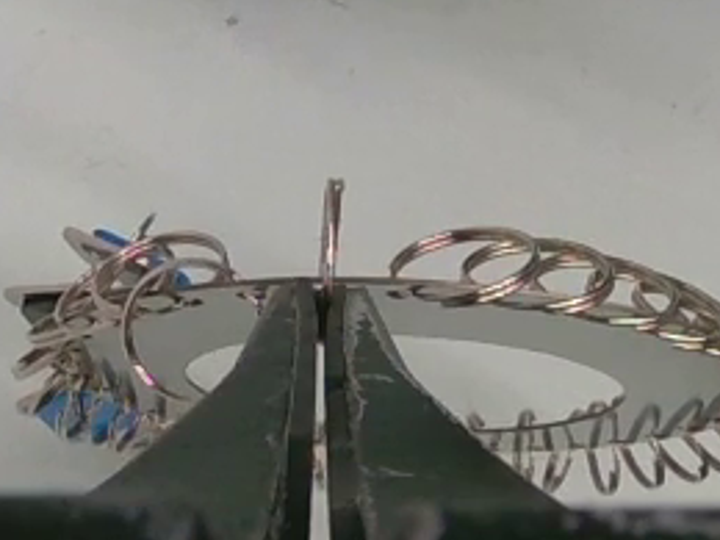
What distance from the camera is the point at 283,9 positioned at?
1.258 ft

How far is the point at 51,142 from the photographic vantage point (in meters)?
0.367

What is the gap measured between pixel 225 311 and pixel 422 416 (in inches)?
3.29

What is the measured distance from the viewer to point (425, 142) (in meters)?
0.371

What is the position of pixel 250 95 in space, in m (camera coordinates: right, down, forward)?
(-0.038, -0.061, 0.374)

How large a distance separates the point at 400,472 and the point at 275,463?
0.40 inches

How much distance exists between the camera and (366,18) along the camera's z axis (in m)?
0.383

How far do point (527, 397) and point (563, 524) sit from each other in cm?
31.8

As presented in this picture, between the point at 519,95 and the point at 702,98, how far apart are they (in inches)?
2.54

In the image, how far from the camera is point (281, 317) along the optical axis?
13.1cm

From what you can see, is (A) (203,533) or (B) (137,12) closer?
(A) (203,533)

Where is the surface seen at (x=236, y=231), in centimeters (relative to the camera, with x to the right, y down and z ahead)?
(-4.1, -1.3, 36.1)

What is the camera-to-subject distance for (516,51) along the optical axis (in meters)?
0.382

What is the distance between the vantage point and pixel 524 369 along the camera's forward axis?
1.146 ft

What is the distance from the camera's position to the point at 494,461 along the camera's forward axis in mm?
91

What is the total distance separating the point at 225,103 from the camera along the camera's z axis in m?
0.373

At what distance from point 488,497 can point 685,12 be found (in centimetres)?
34.4

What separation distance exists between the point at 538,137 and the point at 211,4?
0.126 meters

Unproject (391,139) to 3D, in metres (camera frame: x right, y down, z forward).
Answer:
(0.011, -0.045, 0.371)
